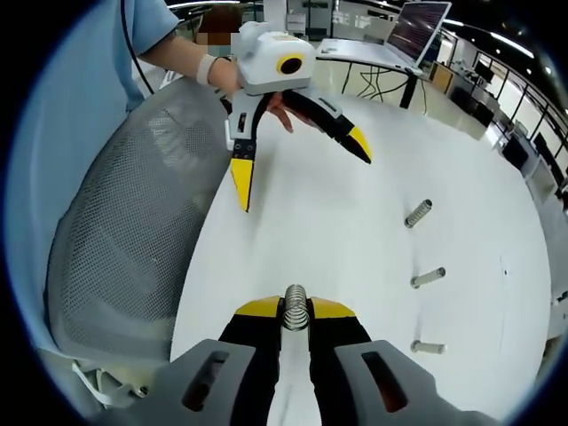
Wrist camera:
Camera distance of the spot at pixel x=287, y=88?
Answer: From the viewpoint of this photo, the spot at pixel x=287, y=88 is 17.5 cm away.
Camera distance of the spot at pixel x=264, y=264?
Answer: From the viewpoint of this photo, the spot at pixel x=264, y=264 is 21.9 cm away.
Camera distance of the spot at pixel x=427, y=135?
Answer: From the viewpoint of this photo, the spot at pixel x=427, y=135 is 36.1 cm away.
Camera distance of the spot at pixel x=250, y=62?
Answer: From the viewpoint of this photo, the spot at pixel x=250, y=62 is 12.8 cm away.
